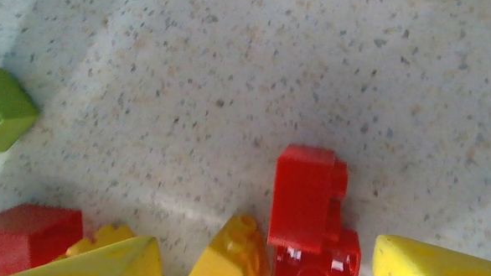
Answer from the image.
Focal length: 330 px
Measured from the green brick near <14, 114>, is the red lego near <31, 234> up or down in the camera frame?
down
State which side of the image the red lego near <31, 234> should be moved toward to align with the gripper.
right
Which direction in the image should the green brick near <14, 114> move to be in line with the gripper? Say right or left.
right
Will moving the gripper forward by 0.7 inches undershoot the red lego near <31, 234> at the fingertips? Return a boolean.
true
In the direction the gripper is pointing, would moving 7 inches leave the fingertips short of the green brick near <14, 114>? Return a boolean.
false
